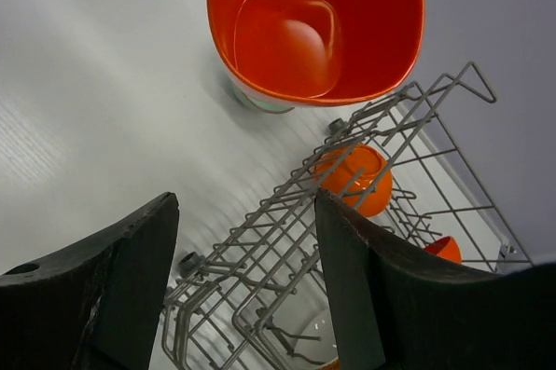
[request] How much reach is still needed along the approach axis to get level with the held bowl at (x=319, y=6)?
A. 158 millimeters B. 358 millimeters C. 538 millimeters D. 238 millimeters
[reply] A
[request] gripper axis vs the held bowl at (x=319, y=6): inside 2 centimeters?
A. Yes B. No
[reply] B
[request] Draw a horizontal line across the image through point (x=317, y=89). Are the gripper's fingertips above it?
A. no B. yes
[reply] A
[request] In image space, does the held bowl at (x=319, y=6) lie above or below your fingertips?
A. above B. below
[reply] A
